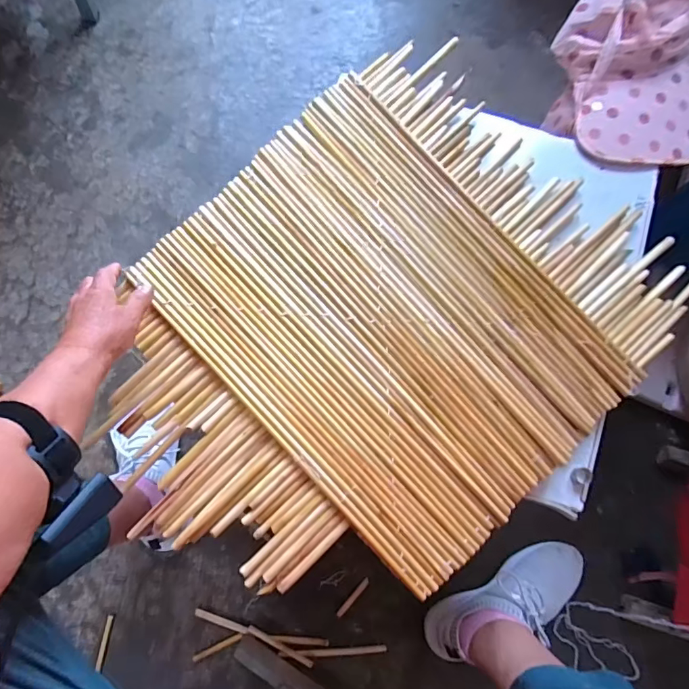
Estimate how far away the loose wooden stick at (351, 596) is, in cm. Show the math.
Endpoints: (368, 578), (337, 617)
Real size ~ 7.7 cm
Apparent size = sqrt((368 - 337)**2 + (617 - 578)**2) = 50 px
Focal length ~ 460 px
Depth = focal length * real size / apparent size = 460 * 7.7 / 50 = 70.8 cm
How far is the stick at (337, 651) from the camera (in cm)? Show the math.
Endpoints: (301, 654), (387, 649)
Real size ~ 13.2 cm
Apparent size = sqrt((387 - 301)**2 + (654 - 649)**2) = 86 px
Depth = focal length * real size / apparent size = 460 * 13.2 / 86 = 70.6 cm
